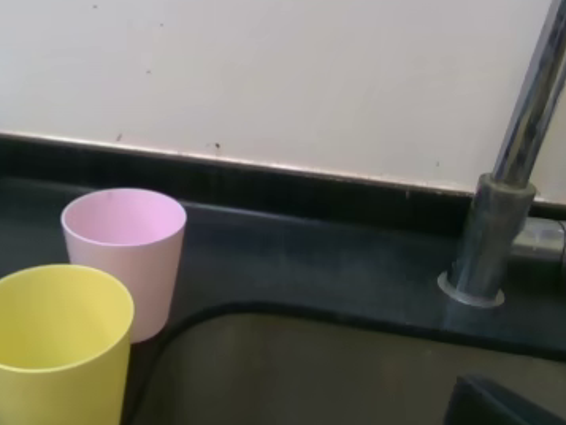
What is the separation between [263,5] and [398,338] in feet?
0.926

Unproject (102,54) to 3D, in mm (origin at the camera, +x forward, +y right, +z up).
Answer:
(457, -166, 145)

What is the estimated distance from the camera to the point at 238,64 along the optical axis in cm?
45.7

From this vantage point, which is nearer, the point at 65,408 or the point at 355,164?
the point at 65,408

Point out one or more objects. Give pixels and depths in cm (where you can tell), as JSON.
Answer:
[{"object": "faucet", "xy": [528, 134], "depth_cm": 36.5}, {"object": "steel sink", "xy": [330, 403], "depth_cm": 31.2}, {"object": "pink cup", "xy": [126, 260], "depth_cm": 28.8}, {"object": "yellow cup", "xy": [53, 365]}]

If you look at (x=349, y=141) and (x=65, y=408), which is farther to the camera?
(x=349, y=141)

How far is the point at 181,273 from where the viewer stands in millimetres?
392

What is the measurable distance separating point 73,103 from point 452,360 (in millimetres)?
390

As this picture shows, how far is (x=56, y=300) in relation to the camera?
0.824 ft

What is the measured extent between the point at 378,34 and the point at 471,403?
393 millimetres

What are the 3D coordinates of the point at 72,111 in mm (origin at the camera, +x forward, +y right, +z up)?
(483, -206, 99)

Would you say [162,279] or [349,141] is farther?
[349,141]

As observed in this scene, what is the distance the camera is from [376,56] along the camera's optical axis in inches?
17.71

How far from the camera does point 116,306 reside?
0.245 meters

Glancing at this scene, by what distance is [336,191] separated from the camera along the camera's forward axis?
1.580ft

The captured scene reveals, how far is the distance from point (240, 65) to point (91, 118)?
155 millimetres

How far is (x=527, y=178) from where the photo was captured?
373 mm

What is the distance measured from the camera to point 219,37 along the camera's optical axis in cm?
44.8
